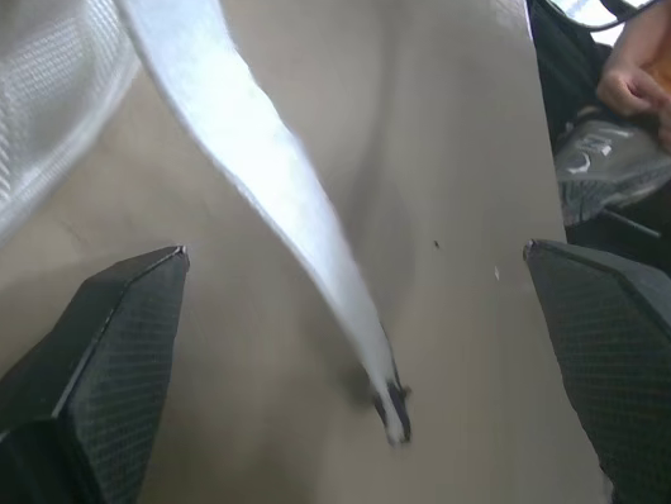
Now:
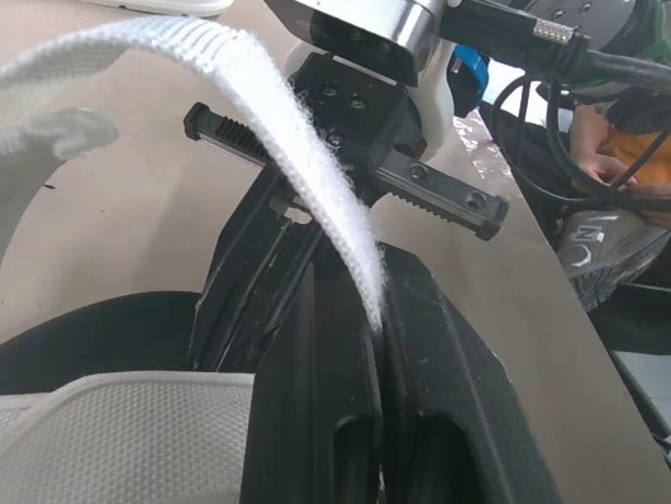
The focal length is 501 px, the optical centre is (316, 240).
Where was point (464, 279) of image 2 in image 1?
[414, 21]
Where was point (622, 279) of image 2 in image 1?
[612, 201]
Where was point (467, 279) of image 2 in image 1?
[419, 23]
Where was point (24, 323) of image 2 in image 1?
out of view
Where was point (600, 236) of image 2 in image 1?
[606, 149]
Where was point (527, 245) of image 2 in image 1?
[507, 30]
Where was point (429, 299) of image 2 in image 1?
on the gripper
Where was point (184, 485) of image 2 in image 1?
out of view
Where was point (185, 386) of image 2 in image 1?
out of view
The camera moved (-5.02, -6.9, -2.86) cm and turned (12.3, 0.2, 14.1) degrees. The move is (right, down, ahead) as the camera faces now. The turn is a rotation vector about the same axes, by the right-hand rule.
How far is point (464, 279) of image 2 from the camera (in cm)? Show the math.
Match in image 1: (414, 21)
Lens distortion: small
With the camera's turn undone = (414, 21) rotated by (-12.3, -0.2, -14.1) degrees = (366, 124)
Disparity in y = 124 - 279 = -155 px
Pixels from centre = 124 - 240 = -116 px
Depth = (focal length × move down - pixels from centre × move ahead) / disparity = (501 × (-6.9) - (-116) × (-2.86)) / (-155) = (-3456.9 - 331.76) / (-155) = -3788.66 / (-155) = 24.4 cm
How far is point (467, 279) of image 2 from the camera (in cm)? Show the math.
Match in image 1: (419, 23)
Lens distortion: small
With the camera's turn undone = (419, 23) rotated by (-12.3, -0.2, -14.1) degrees = (371, 124)
Disparity in y = 124 - 279 = -155 px
Pixels from centre = 124 - 240 = -116 px
Depth = (focal length × move down - pixels from centre × move ahead) / disparity = (501 × (-6.9) - (-116) × (-2.86)) / (-155) = (-3456.9 - 331.76) / (-155) = -3788.66 / (-155) = 24.4 cm
